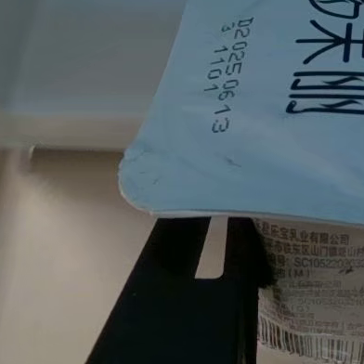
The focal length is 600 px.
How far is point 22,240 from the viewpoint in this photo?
0.777 ft

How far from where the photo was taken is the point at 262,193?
83 millimetres

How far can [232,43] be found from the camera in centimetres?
10.0

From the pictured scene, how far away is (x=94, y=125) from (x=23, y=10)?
0.042m

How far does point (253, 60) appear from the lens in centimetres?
9.6

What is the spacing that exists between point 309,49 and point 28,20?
122 millimetres

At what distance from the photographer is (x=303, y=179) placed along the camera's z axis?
3.24 inches

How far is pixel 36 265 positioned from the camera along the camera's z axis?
0.765ft

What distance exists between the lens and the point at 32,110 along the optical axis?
0.188 meters

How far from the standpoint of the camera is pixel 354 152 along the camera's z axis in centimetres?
8.2

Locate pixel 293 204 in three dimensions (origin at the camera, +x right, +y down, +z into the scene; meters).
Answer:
(0.015, 0.003, 0.081)

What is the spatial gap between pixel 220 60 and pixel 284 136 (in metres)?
0.021

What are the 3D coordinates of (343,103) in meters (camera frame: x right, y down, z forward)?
(0.024, -0.012, 0.087)

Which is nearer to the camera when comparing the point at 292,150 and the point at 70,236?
the point at 292,150

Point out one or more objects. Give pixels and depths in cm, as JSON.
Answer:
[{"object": "cup", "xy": [357, 117], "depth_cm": 8.5}]
